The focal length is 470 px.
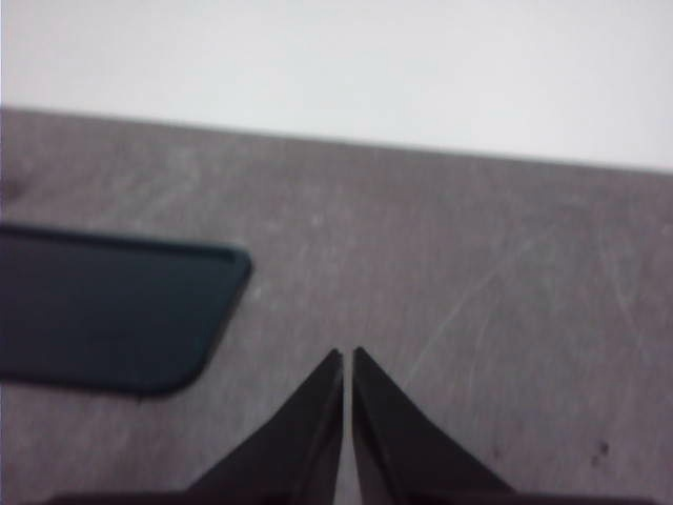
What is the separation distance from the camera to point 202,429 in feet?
0.826

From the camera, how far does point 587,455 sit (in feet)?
0.844

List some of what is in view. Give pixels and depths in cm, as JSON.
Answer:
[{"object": "tray", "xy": [105, 310], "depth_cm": 32.4}]

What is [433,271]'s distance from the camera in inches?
15.99

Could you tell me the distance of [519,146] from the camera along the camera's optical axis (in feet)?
2.250

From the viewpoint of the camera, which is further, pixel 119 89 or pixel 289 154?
pixel 119 89

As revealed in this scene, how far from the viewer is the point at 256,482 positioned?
2.70 inches

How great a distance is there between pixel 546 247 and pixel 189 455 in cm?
36.8

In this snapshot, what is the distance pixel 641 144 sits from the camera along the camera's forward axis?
67.0 centimetres

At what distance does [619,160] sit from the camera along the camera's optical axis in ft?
2.243

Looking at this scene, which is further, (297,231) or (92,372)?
(297,231)

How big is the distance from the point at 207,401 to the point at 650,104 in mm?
679

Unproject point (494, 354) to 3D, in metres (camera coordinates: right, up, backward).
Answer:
(0.102, -0.070, -0.323)

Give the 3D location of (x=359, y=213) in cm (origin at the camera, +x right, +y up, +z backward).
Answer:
(1.5, 4.0, -49.4)

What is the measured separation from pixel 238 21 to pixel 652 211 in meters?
0.571

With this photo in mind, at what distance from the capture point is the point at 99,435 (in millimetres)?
244

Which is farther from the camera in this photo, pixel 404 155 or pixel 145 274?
pixel 404 155

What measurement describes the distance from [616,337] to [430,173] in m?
0.322
